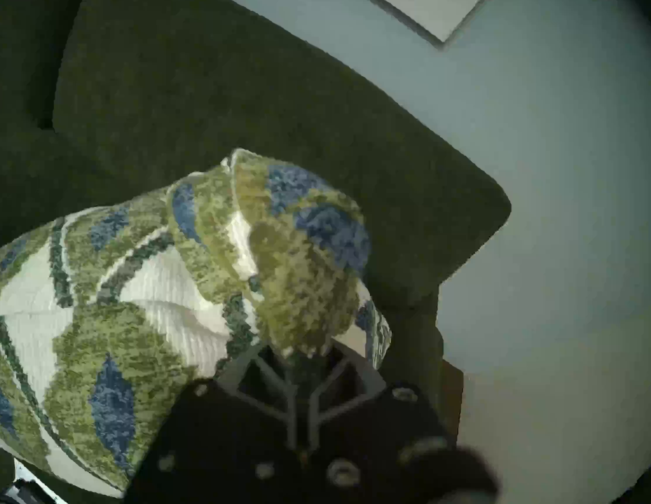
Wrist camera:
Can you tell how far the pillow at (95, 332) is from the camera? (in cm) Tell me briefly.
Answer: I'd say 10.0 cm.
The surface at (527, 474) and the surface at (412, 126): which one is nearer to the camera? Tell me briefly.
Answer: The closer one is the surface at (412, 126).
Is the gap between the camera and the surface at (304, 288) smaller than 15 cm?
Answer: yes
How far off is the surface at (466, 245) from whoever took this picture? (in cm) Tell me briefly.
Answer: It's roughly 55.0 cm from the lens.
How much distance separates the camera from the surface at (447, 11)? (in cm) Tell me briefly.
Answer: Somewhere near 54.0 cm.
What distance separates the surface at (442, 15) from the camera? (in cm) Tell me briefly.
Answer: That's 55.0 cm.
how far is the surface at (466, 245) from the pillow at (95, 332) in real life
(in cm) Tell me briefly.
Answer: Straight line: 58.2 cm.
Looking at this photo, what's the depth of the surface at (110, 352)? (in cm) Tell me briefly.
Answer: 9.6 cm from the camera.
